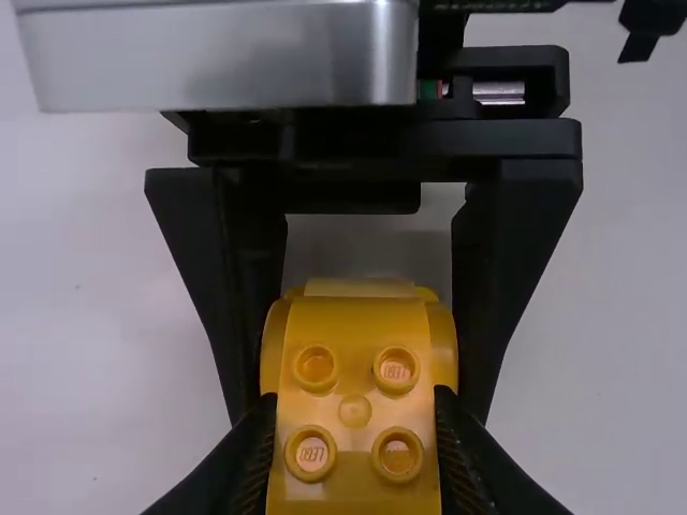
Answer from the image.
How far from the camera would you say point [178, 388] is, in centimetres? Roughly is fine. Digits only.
14
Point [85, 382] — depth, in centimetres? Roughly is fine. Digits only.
14
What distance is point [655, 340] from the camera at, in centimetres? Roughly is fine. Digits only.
15
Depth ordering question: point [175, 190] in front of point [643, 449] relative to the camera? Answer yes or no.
Yes
